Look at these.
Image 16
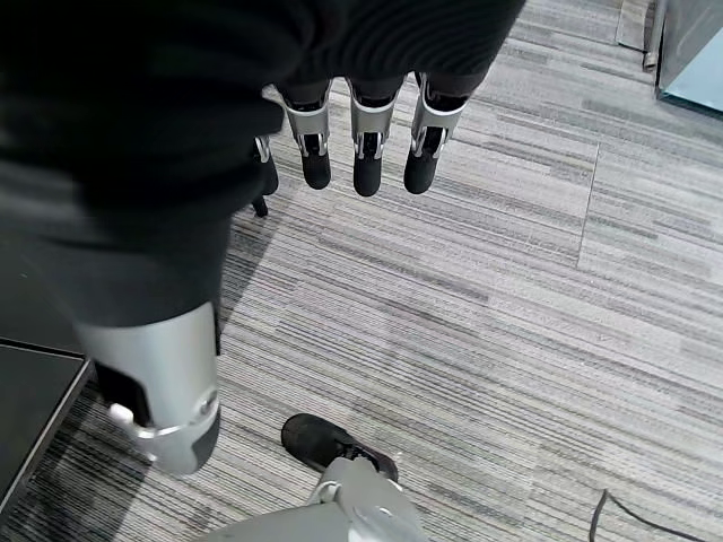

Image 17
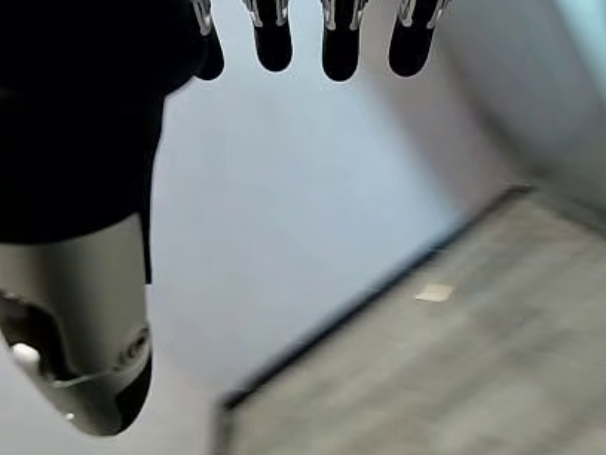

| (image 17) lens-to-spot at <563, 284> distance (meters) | 0.987 |
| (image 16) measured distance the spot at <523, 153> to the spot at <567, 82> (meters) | 0.231 |
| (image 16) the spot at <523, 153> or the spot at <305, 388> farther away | spot at <523, 153> |
